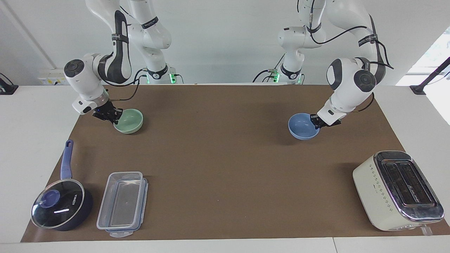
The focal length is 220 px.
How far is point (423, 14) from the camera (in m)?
1.599
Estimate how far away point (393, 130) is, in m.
1.090
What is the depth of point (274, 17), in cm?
156.6
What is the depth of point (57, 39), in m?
1.627
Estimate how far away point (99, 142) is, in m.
1.012
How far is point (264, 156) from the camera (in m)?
0.986
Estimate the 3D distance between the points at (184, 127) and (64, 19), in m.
1.285
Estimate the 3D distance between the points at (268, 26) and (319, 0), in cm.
70.9
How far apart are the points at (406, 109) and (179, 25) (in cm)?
153.9
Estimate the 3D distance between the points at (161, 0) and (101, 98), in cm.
96.1
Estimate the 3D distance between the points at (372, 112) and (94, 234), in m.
1.402
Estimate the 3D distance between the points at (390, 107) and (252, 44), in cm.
104.8
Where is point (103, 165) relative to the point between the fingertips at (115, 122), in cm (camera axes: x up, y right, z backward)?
-18.9, -0.8, 8.8
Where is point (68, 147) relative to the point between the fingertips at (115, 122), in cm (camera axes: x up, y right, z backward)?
-10.2, -11.9, 15.0
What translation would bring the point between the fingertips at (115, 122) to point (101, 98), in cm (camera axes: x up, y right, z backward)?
8.9, 4.3, 19.5
